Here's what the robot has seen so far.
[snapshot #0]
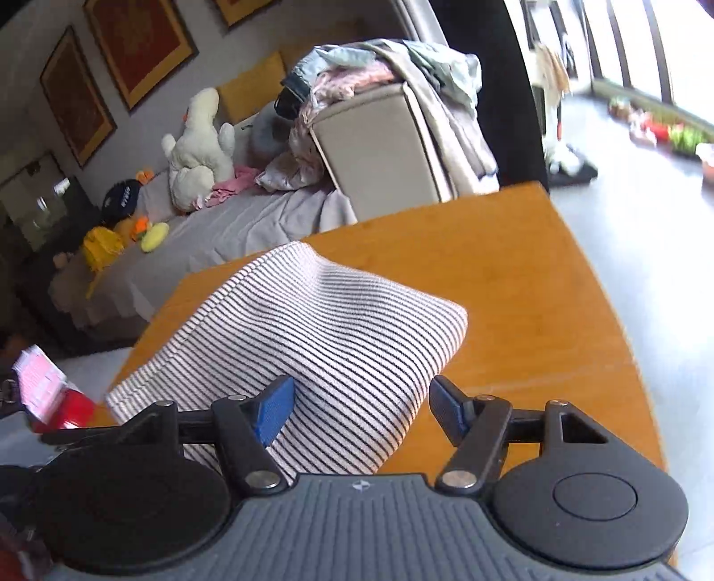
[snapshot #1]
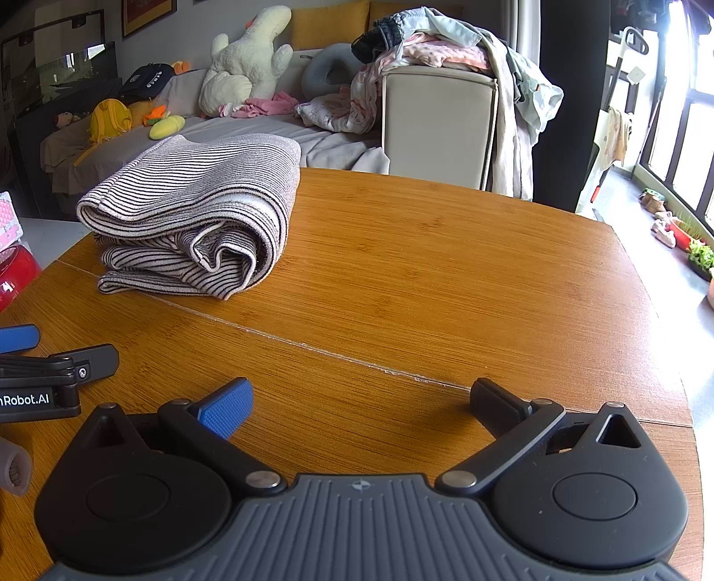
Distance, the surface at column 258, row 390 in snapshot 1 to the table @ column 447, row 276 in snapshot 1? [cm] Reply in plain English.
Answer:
The Euclidean distance from the surface at column 258, row 390 in snapshot 1 to the table @ column 447, row 276 in snapshot 1 measures 14.5 cm.
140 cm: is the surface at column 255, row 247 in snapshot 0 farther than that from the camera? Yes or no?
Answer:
no
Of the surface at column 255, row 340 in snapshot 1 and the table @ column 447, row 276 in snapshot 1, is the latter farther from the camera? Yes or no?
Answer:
yes
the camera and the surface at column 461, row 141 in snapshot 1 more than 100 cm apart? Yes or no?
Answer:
no
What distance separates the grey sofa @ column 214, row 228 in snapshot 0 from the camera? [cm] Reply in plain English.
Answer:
The camera is separated from the grey sofa @ column 214, row 228 in snapshot 0 by 105.3 cm.
